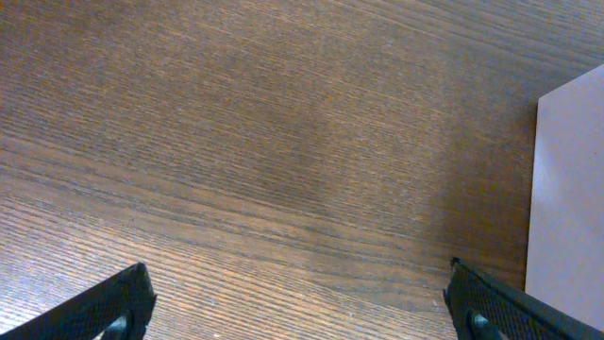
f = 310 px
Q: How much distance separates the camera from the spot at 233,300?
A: Looks like 15.5 cm.
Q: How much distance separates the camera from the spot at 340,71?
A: Looks like 18.9 cm.
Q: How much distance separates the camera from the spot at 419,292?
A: Looks like 16.3 cm.
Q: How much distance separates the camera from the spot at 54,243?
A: Looks like 15.5 cm.
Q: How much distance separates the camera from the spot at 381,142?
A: Looks like 18.1 cm.
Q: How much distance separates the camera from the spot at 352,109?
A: Looks like 18.4 cm.
